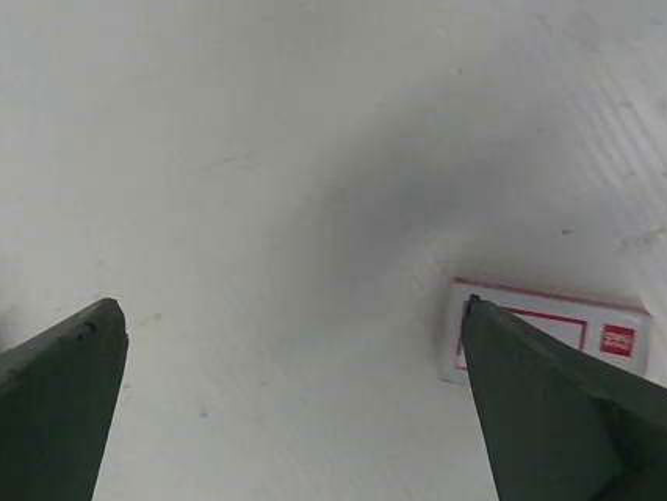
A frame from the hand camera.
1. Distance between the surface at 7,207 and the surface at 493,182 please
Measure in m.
about 0.238 metres
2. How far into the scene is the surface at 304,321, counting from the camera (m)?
about 0.262 metres
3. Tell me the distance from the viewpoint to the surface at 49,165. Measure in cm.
about 29.0 centimetres
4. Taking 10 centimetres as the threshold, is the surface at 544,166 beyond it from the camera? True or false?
true
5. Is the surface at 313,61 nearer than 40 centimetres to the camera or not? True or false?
true
